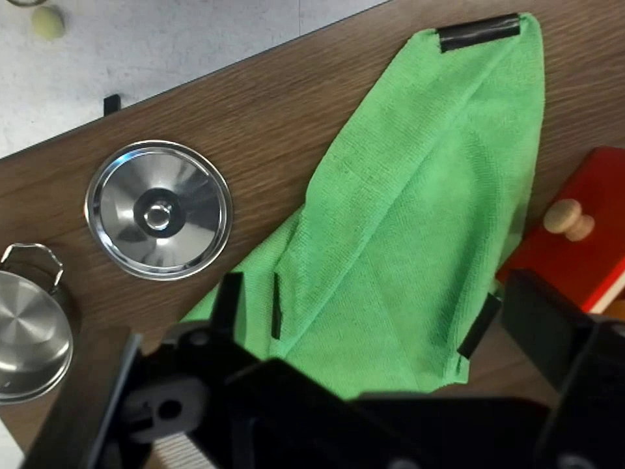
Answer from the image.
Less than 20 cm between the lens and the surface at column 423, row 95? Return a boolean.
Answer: false
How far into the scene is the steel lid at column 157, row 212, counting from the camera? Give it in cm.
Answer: It's roughly 32.8 cm from the lens.
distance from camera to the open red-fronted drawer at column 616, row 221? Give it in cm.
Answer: About 25.2 cm.
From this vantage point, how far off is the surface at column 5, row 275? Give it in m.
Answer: The camera is 0.321 m from the surface at column 5, row 275.
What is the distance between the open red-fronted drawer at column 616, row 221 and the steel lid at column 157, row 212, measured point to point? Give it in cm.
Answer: I get 27.5 cm.
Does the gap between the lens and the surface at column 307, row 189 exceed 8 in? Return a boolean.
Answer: true
